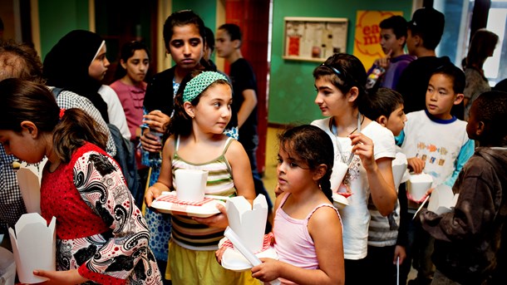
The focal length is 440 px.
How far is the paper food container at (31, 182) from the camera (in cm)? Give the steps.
Endpoints: (45, 158), (38, 213)
Physical size: about 18.6 cm
Size in pixels = sqrt((45 - 38)^2 + (213 - 158)^2) = 55 px
Depth = focal length * physical size / size in pixels = 440 * 18.6 / 55 = 148.8 cm
